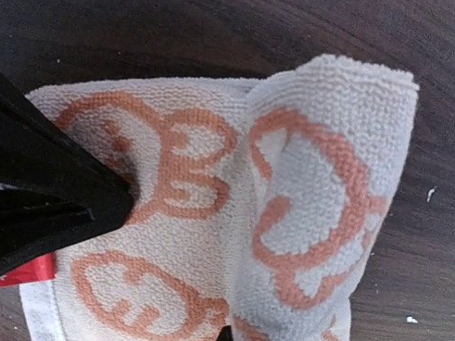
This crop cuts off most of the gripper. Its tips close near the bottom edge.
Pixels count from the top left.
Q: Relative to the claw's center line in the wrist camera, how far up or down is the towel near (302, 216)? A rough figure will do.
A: 53 millimeters up
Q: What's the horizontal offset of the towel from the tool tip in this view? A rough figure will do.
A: 8 millimeters to the right
